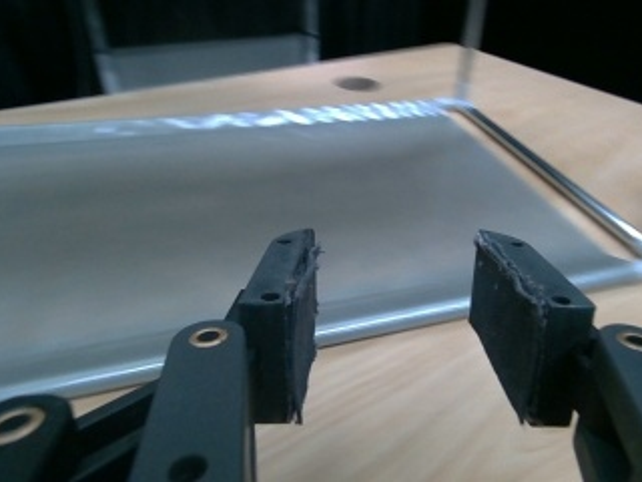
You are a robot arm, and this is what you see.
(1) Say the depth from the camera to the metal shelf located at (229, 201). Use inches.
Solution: 11.7 inches
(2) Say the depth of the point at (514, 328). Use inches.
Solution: 3.1 inches
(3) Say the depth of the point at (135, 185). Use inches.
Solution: 12.2 inches
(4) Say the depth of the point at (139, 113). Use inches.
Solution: 16.3 inches
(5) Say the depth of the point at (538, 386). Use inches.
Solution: 2.9 inches
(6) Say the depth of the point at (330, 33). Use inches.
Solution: 82.7 inches
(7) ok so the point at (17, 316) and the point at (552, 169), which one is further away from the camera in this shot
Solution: The point at (552, 169)
